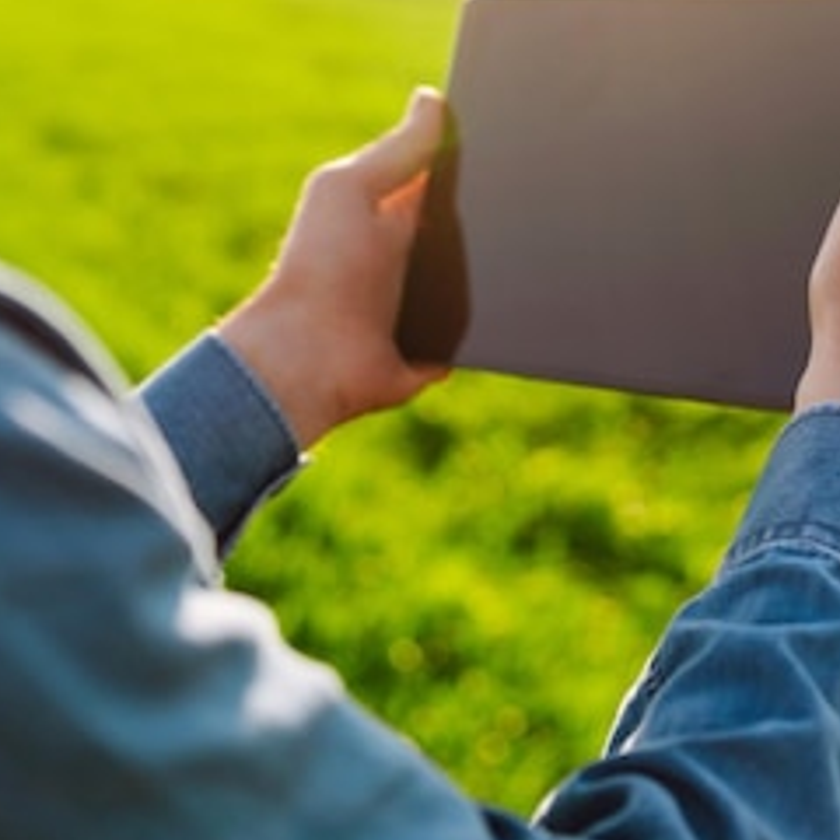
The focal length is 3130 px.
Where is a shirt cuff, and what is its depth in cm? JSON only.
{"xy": [222, 432], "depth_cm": 121.7}
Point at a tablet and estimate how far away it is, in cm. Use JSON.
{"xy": [659, 176], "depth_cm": 127.7}
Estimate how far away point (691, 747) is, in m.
0.883
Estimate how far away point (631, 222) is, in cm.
127.2
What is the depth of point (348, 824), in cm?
78.9
